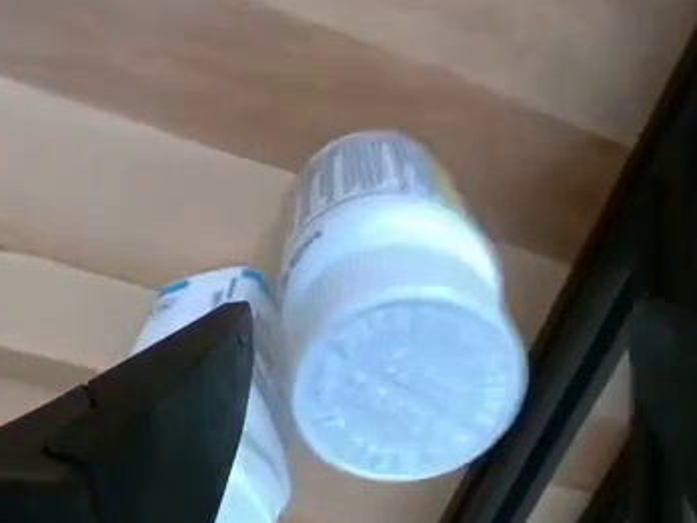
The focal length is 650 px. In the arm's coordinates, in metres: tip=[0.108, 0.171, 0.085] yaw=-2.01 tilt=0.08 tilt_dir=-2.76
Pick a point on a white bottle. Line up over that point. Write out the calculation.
White bottle: at (405, 361)
Where the gripper would land: (442, 291)
Error right in the image ≈ -0.007 m
Error up in the image ≈ -0.014 m
Image right, in the arm's axes = (cos(yaw), sin(yaw)) = (cos(-2.01), sin(-2.01)) = (-0.425, -0.905)
Image up, in the arm's axes = (-sin(yaw), cos(yaw)) = (0.905, -0.425)
Move = error right * image right + error up * image up = -0.007 * (-0.425, -0.905) + (-0.014) * (0.905, -0.425) = (-0.010, 0.012) m
Goal = tip + move = (0.108, 0.171) + (-0.010, 0.012) = (0.098, 0.183) m
Distance to move = sqrt((-0.010)^2 + 0.012^2) = 0.016 m
Already lined up (within 0.02 m)? 0.016 < 0.02, so yes
